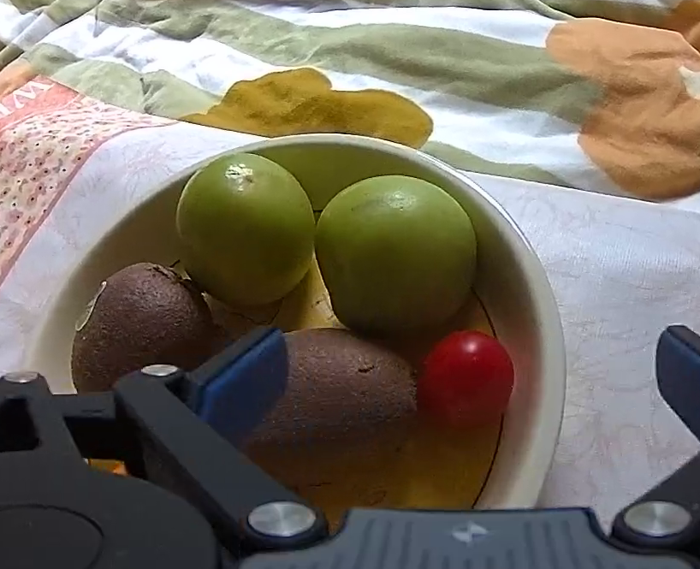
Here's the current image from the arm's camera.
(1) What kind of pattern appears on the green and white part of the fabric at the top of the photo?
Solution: Wavy stripes
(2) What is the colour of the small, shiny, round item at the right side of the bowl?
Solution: The small, shiny, round item is red.
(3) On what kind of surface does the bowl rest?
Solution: The bowl rests on a whitish, cloth-like covering with a faint pattern.
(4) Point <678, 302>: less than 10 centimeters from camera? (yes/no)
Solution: No
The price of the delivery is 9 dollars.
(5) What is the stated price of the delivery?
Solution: 9 dollars
